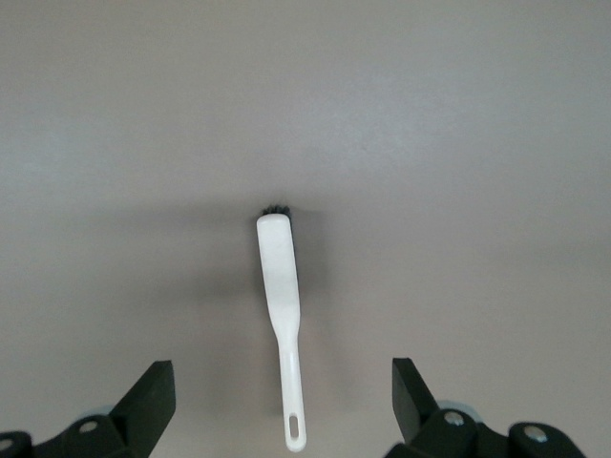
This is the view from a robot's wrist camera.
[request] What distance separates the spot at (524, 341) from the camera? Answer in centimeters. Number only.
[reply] 49.5
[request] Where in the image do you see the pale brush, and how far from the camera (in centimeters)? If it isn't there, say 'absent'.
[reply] (279, 267), 44.4 centimeters
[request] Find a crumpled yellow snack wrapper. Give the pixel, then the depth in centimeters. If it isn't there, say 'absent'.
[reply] absent
